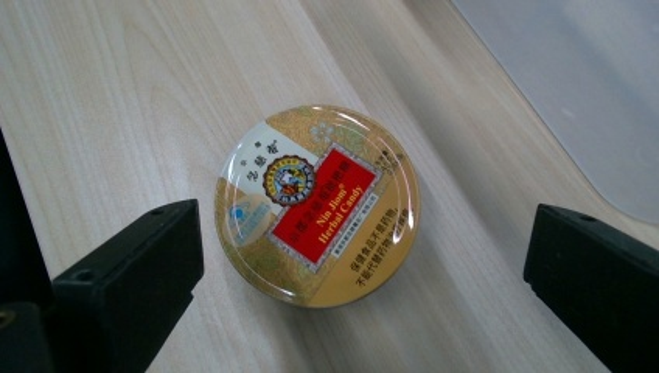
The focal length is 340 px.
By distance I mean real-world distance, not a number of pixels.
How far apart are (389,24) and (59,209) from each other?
0.17 metres

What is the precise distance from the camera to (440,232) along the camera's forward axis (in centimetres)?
13.4

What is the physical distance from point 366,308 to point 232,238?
0.06 metres

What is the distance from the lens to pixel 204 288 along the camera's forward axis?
0.13 meters

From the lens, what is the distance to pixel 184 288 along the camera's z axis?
78mm

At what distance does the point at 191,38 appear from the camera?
0.523 feet

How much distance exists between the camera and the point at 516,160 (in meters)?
0.14

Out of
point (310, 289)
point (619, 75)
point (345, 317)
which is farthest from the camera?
point (619, 75)

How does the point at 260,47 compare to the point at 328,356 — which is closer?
the point at 328,356

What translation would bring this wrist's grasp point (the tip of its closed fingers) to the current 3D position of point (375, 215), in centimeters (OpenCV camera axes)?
(0.7, 0.3, 0.0)

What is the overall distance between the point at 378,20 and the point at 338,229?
4.14 inches

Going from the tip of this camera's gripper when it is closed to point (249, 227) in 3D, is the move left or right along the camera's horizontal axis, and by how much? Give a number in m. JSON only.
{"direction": "left", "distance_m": 0.035}

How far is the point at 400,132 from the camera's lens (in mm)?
145

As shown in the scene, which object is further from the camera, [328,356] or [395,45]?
[395,45]

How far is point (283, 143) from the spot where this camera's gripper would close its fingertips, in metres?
0.03

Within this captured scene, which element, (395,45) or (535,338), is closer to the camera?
(535,338)

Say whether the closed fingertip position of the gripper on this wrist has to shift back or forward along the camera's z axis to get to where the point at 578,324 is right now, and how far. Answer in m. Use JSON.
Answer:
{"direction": "back", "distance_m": 0.040}

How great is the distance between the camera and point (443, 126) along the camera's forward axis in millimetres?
145

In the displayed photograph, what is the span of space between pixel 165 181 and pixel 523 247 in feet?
0.49

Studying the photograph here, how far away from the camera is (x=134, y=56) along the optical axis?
0.518ft

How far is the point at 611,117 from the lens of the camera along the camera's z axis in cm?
14.3

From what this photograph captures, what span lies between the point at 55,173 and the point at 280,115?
0.347 ft

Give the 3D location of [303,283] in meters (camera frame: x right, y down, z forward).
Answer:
(-0.008, 0.031, 0.108)

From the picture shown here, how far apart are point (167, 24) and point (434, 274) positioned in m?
0.17

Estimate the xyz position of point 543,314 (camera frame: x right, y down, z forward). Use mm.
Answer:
(80, 48, 126)

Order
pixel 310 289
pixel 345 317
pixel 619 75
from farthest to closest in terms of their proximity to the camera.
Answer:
pixel 619 75 → pixel 345 317 → pixel 310 289

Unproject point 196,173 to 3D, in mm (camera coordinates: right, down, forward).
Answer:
(-56, -5, 143)
